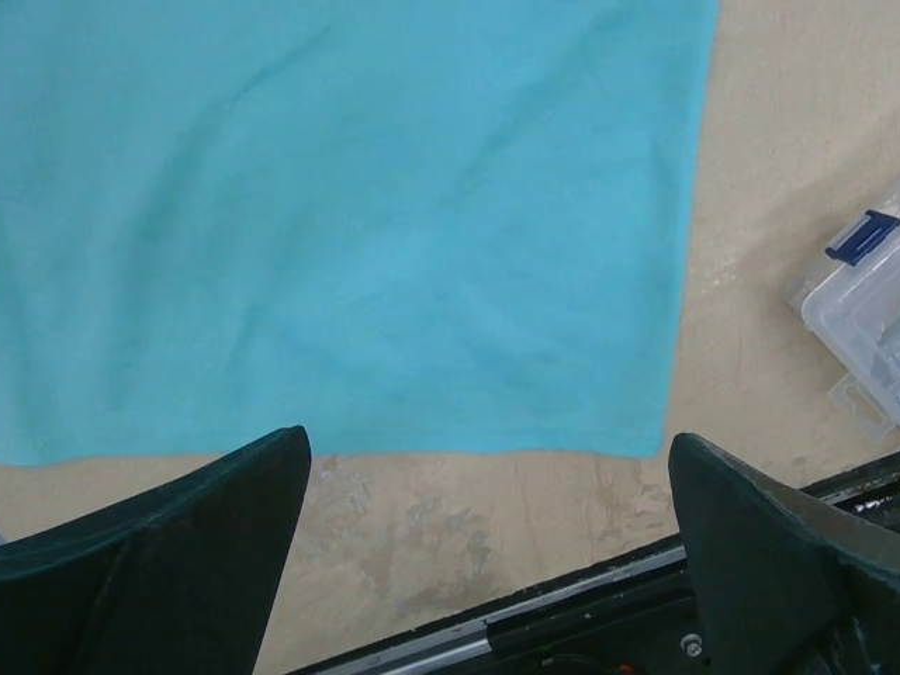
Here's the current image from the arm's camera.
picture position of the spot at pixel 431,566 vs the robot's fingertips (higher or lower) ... lower
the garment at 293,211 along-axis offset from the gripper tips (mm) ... 154
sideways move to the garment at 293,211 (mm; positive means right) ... -99
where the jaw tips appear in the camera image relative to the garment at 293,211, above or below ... below
